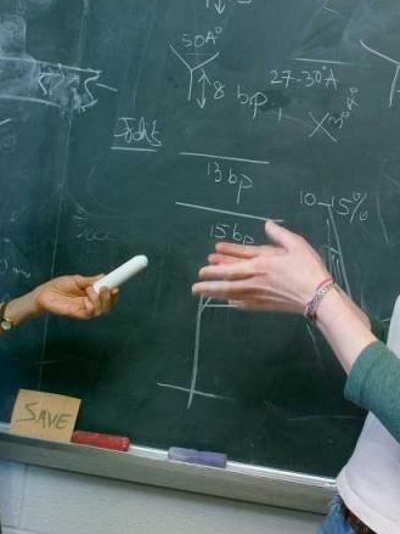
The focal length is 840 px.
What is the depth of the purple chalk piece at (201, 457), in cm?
185.0
